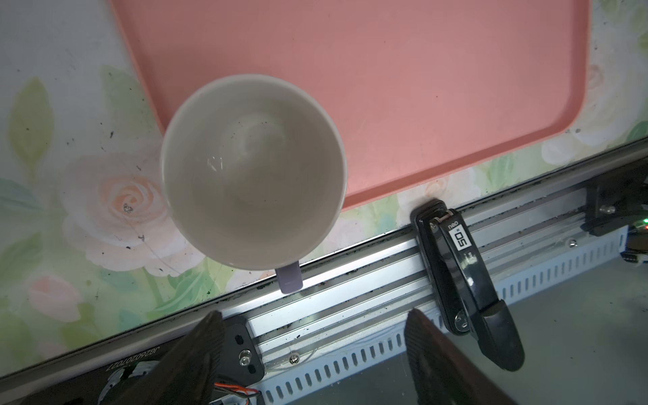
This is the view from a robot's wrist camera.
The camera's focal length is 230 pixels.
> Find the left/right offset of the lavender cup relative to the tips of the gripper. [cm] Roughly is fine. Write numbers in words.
Five centimetres to the left.
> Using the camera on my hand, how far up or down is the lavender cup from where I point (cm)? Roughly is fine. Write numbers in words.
Two centimetres up.
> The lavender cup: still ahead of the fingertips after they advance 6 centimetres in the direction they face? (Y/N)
Y.
